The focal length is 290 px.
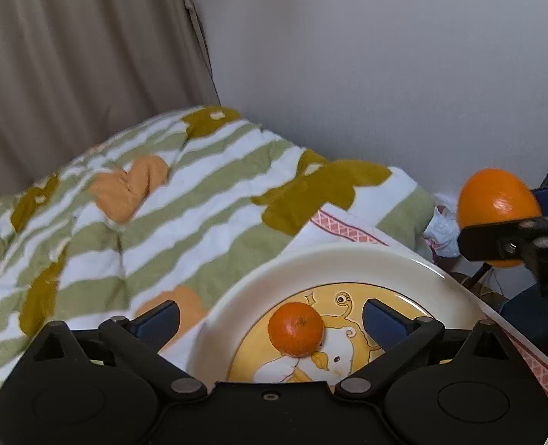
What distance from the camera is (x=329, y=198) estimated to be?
425mm

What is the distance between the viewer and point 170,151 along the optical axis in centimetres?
73.0

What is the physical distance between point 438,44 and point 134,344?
25.12 inches

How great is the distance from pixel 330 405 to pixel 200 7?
1189 mm

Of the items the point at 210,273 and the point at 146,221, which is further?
the point at 146,221

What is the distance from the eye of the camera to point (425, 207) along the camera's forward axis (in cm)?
42.5

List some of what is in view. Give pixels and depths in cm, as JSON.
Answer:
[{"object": "wall", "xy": [387, 65], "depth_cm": 54.1}, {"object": "small mandarin", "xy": [296, 328], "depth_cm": 16.8}, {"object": "cream plate", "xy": [333, 264], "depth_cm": 20.8}, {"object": "green-striped quilt", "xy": [148, 216], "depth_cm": 59.5}]

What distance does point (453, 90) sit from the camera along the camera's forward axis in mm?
458

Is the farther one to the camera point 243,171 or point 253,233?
point 243,171

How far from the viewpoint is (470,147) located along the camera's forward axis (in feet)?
1.633

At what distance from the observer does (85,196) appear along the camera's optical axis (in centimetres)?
60.3

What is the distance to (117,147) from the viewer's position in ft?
2.802

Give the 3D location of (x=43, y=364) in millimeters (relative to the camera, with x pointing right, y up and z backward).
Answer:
(-64, -38, -53)

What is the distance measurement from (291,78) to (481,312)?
0.800m

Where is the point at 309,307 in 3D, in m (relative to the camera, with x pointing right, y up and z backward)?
(0.023, -0.054, -0.180)

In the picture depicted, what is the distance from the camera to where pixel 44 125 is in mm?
796

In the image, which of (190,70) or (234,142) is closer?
(234,142)
